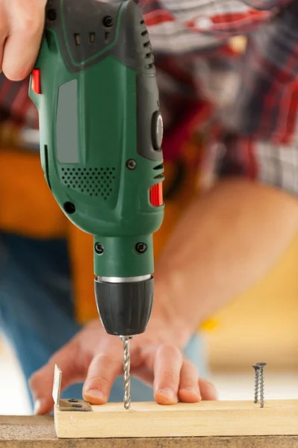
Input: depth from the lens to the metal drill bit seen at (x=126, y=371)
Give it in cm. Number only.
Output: 72.8
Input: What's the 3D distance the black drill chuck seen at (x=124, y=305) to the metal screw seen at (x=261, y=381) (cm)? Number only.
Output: 12.8
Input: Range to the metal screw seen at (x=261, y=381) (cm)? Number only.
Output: 73.9
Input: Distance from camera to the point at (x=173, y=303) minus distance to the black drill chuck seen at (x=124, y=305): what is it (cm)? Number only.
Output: 25.0
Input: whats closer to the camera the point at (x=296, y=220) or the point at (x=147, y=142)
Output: point at (x=147, y=142)
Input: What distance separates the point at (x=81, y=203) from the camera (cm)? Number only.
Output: 69.6
